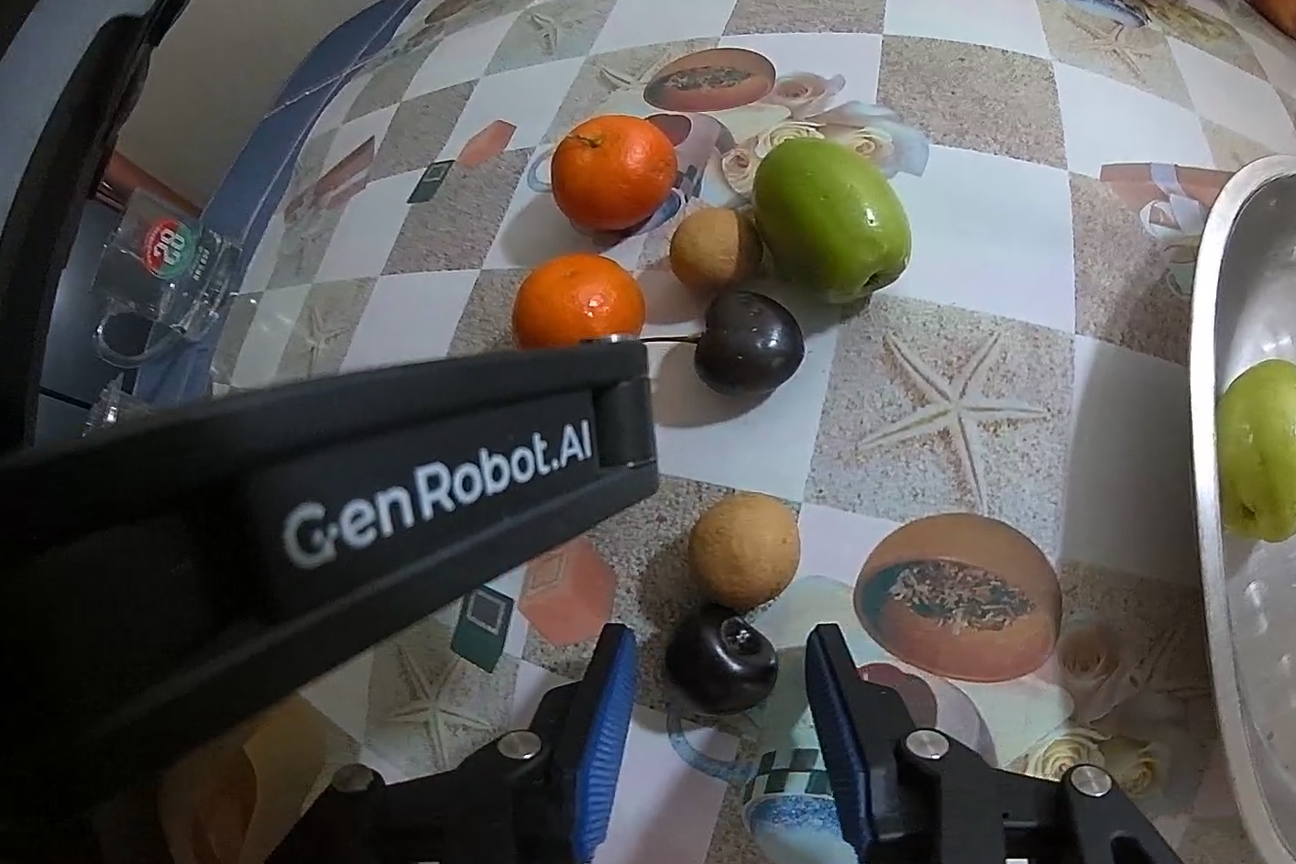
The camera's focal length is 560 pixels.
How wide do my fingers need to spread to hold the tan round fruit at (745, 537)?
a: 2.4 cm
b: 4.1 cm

a: 2.4 cm

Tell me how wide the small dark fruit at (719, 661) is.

2.5 cm

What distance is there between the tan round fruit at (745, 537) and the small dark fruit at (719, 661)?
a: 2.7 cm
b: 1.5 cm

a: 2.7 cm

